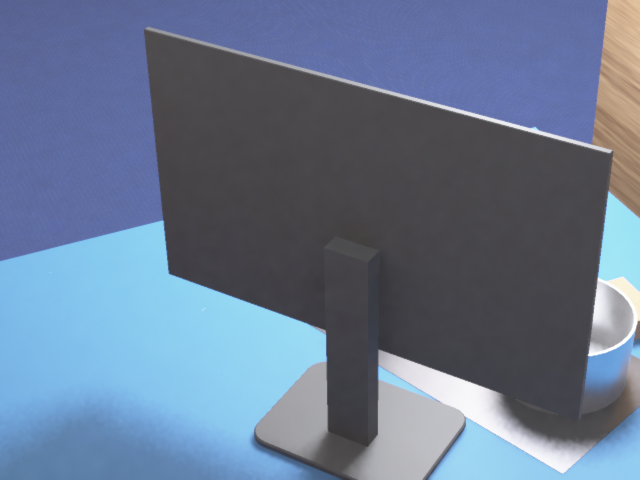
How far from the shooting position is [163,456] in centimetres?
162.4

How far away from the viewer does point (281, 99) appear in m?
1.445

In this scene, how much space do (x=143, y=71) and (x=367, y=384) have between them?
2.462 metres

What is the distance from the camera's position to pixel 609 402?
5.513 ft

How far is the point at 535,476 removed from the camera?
62.43 inches

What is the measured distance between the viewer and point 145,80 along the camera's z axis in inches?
150.68

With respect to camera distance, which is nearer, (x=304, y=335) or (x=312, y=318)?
(x=312, y=318)

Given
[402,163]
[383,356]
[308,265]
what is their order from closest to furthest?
1. [402,163]
2. [308,265]
3. [383,356]

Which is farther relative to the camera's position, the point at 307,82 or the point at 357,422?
the point at 357,422

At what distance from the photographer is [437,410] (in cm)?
166.7

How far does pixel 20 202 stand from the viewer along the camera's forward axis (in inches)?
130.92

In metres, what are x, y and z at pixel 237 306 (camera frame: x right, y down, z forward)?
(-0.112, 0.091, 1.861)

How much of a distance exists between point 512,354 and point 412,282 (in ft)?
0.433

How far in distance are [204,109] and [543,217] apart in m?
0.405

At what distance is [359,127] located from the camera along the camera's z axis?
4.619ft

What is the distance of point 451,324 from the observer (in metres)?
1.481

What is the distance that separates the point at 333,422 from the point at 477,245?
0.339 metres

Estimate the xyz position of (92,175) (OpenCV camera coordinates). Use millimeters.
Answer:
(-570, -162, 3421)

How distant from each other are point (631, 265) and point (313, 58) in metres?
2.122

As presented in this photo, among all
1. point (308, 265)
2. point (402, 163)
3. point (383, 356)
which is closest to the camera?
point (402, 163)

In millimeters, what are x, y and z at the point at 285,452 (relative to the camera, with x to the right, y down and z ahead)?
(-41, 251, 1614)

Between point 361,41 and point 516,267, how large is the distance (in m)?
2.678

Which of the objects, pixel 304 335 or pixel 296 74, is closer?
pixel 296 74
